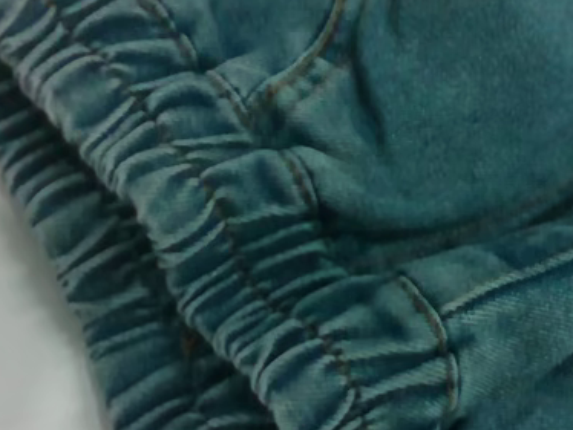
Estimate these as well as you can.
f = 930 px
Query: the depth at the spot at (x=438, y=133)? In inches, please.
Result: 9.5
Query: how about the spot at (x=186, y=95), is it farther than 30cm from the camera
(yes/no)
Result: no
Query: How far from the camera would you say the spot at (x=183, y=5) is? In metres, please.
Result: 0.232
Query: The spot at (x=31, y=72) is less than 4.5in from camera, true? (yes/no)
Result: no
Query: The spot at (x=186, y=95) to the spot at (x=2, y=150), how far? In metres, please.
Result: 0.042
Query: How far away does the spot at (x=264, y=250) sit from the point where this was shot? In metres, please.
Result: 0.210
